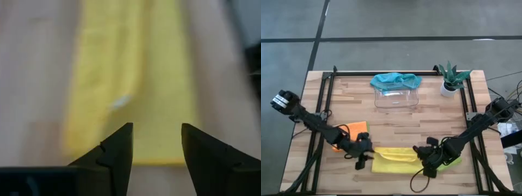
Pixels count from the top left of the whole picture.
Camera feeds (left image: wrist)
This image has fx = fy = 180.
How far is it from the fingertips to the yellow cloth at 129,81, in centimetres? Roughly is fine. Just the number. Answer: 10
